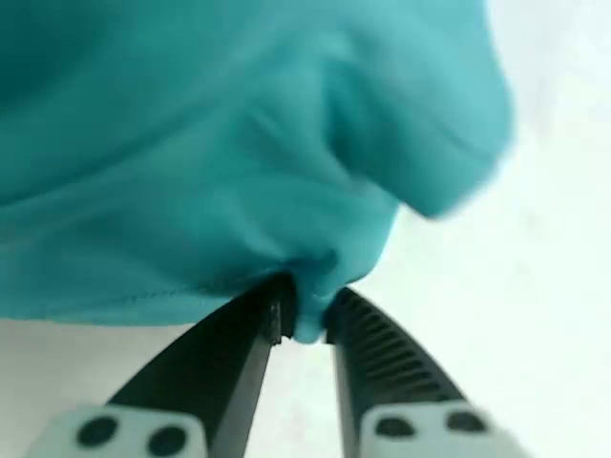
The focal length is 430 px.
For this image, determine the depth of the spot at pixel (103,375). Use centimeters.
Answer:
~15.8 centimeters.
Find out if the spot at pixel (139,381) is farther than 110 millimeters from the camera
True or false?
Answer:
False.
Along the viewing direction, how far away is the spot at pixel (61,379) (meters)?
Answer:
~0.159 meters.
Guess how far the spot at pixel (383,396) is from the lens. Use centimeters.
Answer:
~8.5 centimeters.
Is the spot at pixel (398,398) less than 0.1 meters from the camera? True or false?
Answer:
True.
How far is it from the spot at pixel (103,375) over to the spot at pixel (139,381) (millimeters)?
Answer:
~84 millimeters.
